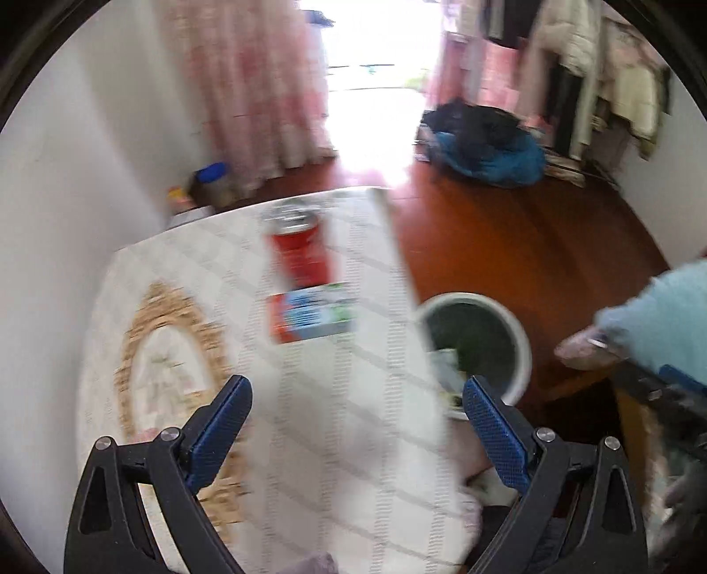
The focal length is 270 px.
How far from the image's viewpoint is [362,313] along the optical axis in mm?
320

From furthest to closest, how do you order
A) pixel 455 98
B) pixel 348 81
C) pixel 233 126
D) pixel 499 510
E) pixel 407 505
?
pixel 348 81 > pixel 455 98 > pixel 233 126 > pixel 499 510 > pixel 407 505

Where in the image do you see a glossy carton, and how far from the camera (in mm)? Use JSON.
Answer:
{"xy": [313, 315], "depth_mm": 284}

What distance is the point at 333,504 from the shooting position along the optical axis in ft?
0.700

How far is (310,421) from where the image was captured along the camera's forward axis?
0.852 feet

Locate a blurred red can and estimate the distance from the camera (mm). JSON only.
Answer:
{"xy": [299, 254], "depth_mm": 260}

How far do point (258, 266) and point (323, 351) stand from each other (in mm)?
160

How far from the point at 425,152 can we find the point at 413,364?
127.7 centimetres

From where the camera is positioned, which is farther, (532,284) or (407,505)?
(532,284)

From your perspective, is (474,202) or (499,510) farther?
(474,202)

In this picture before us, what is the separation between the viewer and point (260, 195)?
3.732 ft

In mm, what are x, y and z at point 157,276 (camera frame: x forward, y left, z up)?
(368, 333, 39)

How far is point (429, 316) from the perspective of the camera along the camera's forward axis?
1.739 ft

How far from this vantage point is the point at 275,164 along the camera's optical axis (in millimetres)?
1155

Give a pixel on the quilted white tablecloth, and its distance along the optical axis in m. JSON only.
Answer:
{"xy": [354, 441], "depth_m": 0.247}

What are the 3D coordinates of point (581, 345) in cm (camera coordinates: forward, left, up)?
(42.5, -48.2, -9.8)

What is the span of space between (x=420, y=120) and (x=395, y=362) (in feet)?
4.237

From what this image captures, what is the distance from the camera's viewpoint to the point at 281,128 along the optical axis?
1.016 m

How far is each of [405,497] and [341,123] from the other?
1.866 m

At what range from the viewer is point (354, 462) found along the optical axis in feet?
0.776
